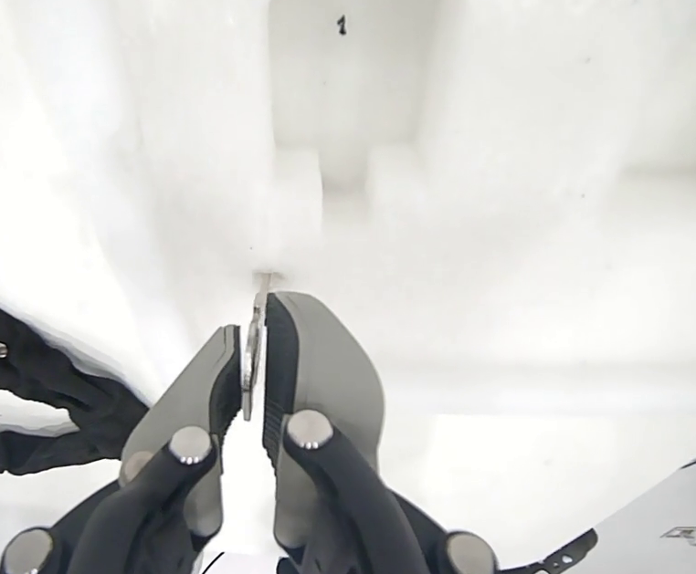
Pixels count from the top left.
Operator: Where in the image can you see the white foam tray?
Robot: (353, 83)
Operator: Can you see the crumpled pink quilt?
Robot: no
